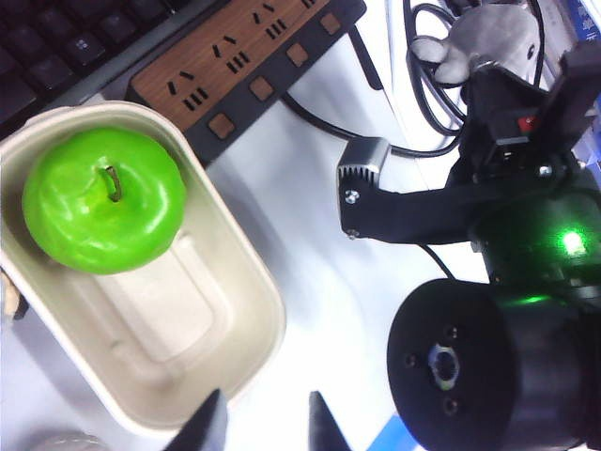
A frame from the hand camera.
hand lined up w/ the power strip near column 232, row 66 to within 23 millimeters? nope
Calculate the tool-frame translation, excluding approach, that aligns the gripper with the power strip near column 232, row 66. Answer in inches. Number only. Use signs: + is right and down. -1.8, -1.3
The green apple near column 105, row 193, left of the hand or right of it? left
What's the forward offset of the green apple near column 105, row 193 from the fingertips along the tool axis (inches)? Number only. 5.2
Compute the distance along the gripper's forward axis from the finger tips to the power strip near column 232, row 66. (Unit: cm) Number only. 24.4
